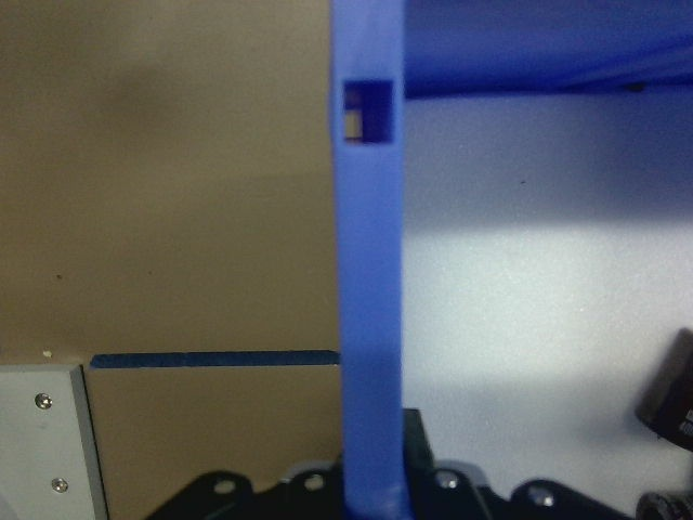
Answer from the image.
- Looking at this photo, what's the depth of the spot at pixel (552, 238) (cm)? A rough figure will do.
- 21 cm
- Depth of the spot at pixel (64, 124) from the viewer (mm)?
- 288 mm
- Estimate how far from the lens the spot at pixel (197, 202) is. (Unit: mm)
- 296 mm
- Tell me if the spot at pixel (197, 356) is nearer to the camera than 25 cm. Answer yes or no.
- no
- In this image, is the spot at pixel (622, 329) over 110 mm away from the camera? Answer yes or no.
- yes
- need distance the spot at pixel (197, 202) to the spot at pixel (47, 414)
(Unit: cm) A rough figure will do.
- 17 cm
